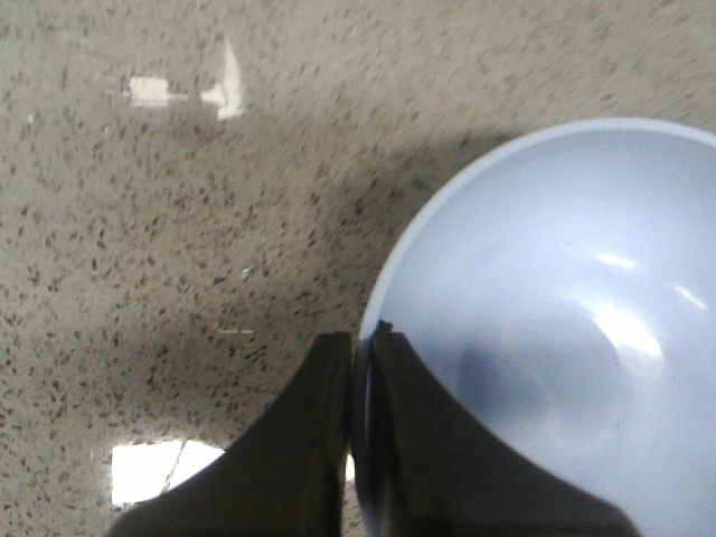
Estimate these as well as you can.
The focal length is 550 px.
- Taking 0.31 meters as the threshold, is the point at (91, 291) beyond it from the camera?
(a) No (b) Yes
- a
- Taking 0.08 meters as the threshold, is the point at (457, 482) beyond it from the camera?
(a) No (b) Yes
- a
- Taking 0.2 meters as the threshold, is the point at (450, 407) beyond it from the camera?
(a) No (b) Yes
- a
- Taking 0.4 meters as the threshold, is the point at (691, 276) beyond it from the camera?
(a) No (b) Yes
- a
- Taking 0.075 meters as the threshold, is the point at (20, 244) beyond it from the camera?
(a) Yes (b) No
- a
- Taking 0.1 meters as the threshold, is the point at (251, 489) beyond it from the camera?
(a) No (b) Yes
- a
